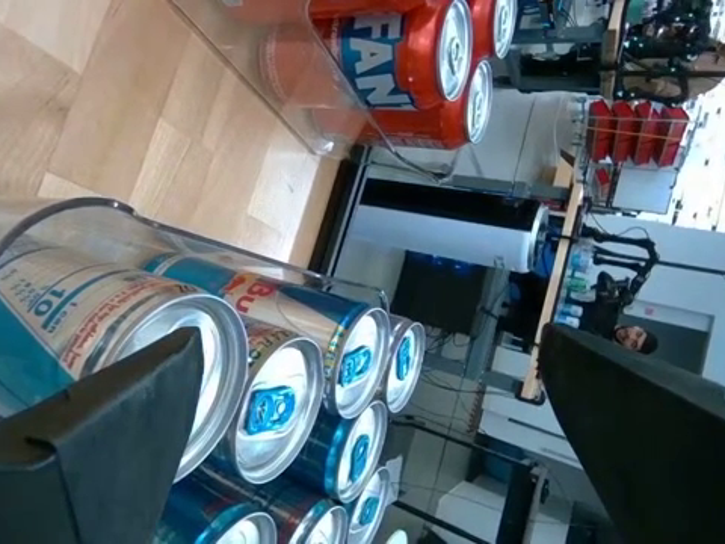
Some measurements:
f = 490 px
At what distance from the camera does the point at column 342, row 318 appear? 21.5cm from the camera.
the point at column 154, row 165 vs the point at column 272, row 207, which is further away The point at column 272, row 207, I'd say.
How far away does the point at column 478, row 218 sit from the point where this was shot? Approximately 115.3cm.
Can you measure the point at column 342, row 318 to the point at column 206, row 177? Close to 14.7cm.
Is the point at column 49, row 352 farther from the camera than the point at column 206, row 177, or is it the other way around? That would be the point at column 206, row 177.
